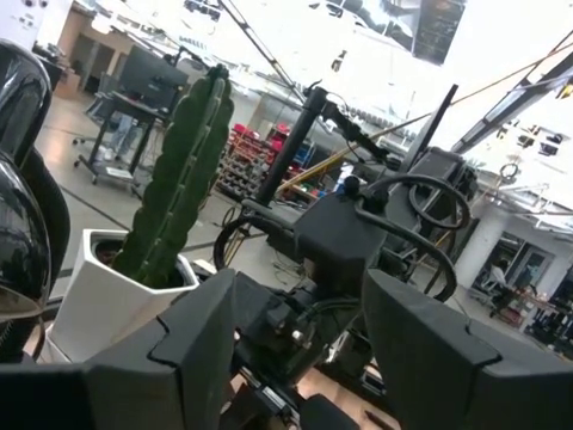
### how far away is the point at (498,209) from the camera in this shot
443 cm.

### please estimate depth for the point at (272,50)
422 cm.

### Tell me the distance between the camera and the point at (50,179).
27 cm.

### Give the depth of the point at (296,229) relative to the camera.
28 cm.

### Pick the nearer of the point at (35,225) and the point at (332,73).
The point at (35,225).

### Would you say the point at (479,264) sits under 700 cm away from the camera?
Yep.

